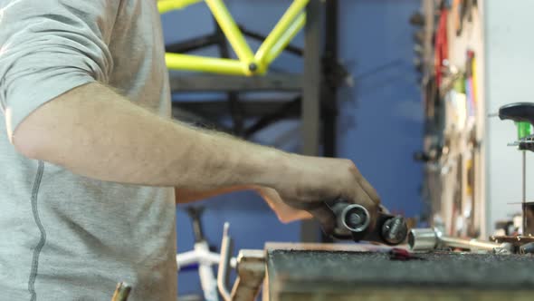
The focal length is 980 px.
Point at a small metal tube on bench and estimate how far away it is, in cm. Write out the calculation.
Position in the image: (442, 241)
Endpoints: (408, 237), (510, 248)
Size in pixels = sqrt((510 - 408)**2 + (248 - 237)**2) = 103 px
Real size ~ 11.4 cm
Distance from the camera = focal length * real size / size in pixels = 980 * 11.4 / 103 = 108.5 cm
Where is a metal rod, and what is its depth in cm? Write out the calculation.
Position in the image: (524, 191)
Endpoints: (524, 150), (524, 234)
Size in pixels = 234 - 150 = 84 px
Real size ~ 9.2 cm
Distance from the camera = focal length * real size / size in pixels = 980 * 9.2 / 84 = 107.3 cm
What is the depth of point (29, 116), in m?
0.775
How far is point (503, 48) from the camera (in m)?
1.362
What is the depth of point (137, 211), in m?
0.969
